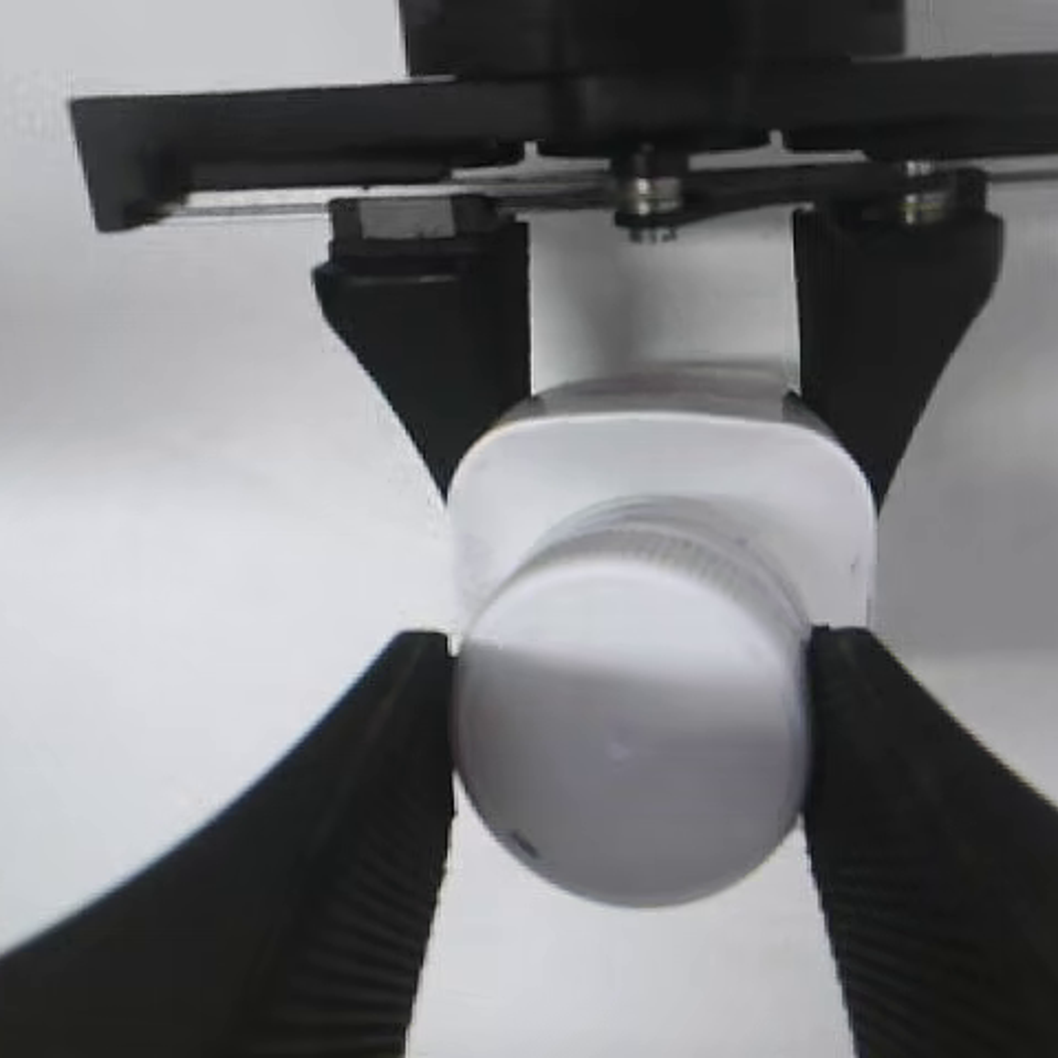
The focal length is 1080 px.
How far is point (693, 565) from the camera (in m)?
0.112
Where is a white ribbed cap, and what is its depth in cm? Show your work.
Pixel: (627, 757)
Edges: (455, 703), (805, 703)
Apparent size = 805 − 455 = 350 px
Real size ≈ 3.7 cm
Distance from the camera = focal length × real size / apparent size = 1080 × 3.7 / 350 = 11.4 cm
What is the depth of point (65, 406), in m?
0.242
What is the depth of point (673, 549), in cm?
11.4
